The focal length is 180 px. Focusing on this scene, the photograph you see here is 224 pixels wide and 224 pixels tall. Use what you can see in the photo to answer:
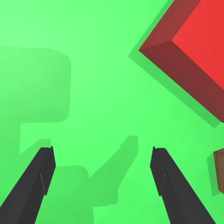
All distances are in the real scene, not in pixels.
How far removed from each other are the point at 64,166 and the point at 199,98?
0.10 m

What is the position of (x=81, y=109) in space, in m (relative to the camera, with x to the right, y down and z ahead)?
(-0.020, -0.001, 0.116)

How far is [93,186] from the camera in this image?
5.19 inches

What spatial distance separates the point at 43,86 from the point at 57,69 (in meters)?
0.01

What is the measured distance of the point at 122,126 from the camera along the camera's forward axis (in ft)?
0.41

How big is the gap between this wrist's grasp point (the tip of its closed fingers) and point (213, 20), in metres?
0.09

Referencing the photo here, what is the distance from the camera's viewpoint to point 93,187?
13.2 centimetres

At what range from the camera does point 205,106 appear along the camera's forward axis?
5.19 inches

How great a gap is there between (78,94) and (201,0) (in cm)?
7.9

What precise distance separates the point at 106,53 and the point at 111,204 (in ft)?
0.37

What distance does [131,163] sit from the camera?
13.4cm

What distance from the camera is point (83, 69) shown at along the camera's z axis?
4.36 inches

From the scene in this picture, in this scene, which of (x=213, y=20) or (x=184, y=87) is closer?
(x=213, y=20)

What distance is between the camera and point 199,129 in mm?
140

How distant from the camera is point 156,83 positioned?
4.86 inches

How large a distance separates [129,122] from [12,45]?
0.289ft

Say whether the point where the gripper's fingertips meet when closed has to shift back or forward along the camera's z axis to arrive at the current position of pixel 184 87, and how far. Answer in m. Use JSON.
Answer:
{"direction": "forward", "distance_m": 0.020}

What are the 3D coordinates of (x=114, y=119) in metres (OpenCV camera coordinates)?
(0.001, 0.005, 0.123)

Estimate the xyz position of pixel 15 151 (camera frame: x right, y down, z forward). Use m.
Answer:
(-0.064, 0.026, 0.113)

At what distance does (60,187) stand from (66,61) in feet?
0.29

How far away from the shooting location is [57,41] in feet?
0.34
